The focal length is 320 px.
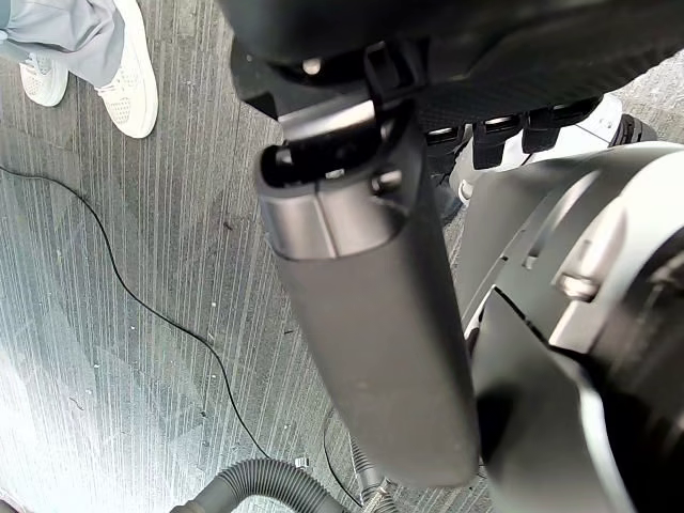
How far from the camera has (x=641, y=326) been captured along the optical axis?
0.277 feet

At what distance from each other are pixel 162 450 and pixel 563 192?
133.1 cm

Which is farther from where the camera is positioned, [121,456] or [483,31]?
[121,456]

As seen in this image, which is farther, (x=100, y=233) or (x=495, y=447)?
(x=100, y=233)

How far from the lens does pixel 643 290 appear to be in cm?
8.7

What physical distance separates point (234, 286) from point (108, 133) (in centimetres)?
44.9

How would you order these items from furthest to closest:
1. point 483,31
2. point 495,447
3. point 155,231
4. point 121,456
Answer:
point 121,456, point 155,231, point 495,447, point 483,31

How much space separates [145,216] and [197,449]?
2.427 ft

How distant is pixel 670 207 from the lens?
89mm

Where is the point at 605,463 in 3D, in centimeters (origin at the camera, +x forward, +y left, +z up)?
(6.1, -4.9, -3.9)

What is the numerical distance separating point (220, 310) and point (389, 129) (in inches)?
32.71

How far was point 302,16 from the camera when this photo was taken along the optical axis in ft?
0.13

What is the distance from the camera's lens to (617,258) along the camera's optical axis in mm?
92

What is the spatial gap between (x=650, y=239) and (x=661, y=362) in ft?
0.11

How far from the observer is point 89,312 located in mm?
939

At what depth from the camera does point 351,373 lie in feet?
0.21

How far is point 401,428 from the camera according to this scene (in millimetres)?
71

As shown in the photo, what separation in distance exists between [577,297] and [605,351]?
1.5cm

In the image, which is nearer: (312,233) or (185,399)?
(312,233)

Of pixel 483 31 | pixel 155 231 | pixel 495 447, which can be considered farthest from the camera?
pixel 155 231

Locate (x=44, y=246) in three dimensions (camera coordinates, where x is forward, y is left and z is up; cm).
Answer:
(89.9, 85.9, 4.0)

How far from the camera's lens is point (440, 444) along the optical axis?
0.07 m

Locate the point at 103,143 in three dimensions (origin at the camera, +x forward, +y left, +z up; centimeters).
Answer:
(74.0, 56.8, 27.0)
